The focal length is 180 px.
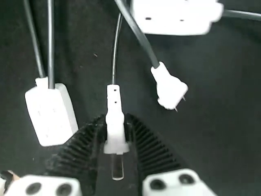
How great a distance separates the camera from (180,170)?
0.084 meters

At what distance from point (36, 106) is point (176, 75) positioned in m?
0.115

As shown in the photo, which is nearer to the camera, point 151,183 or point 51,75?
point 151,183

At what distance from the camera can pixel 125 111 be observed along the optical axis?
0.168 meters

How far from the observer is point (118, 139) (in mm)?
119

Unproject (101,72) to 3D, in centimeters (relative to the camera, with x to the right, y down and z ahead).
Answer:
(-2.1, -1.9, 15.2)

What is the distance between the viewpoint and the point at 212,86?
6.34 inches

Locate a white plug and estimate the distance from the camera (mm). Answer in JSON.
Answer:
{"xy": [115, 102], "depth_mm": 127}

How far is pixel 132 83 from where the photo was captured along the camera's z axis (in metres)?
0.157

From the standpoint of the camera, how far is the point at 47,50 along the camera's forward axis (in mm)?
142

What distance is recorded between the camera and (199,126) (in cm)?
17.8

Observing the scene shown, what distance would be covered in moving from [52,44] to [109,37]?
42 millimetres

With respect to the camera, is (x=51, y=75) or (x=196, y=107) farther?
(x=196, y=107)

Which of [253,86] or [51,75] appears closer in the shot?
[51,75]

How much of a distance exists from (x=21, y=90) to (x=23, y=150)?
6.5 cm

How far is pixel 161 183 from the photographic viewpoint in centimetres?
7.6

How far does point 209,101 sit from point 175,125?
3.7cm

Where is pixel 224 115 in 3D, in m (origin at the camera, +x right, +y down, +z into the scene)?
(0.090, 0.019, 0.174)

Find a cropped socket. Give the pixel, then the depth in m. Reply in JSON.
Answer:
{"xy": [175, 16], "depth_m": 0.120}
